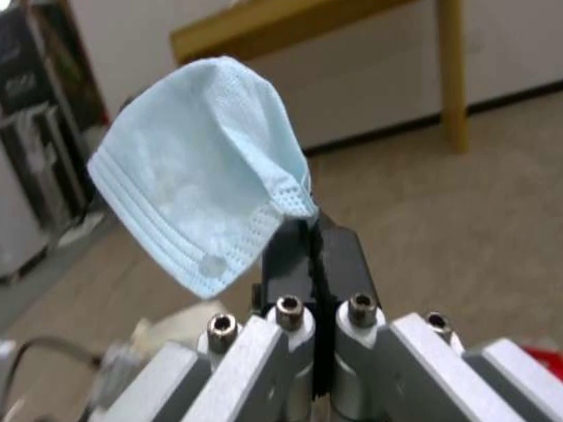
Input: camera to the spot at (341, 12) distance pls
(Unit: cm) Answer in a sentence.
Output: The distance from the camera to the spot at (341, 12) is 184.8 cm.
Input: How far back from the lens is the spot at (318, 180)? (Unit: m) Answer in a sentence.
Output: The camera sees the spot at (318, 180) at a depth of 1.984 m.
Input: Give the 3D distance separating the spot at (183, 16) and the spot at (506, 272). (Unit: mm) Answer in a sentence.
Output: The segment joining the spot at (183, 16) and the spot at (506, 272) has a length of 1995 mm.
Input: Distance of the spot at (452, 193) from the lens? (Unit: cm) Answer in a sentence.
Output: Seen from the camera, the spot at (452, 193) lies at a depth of 141.6 cm.
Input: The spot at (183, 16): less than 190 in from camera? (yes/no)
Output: yes
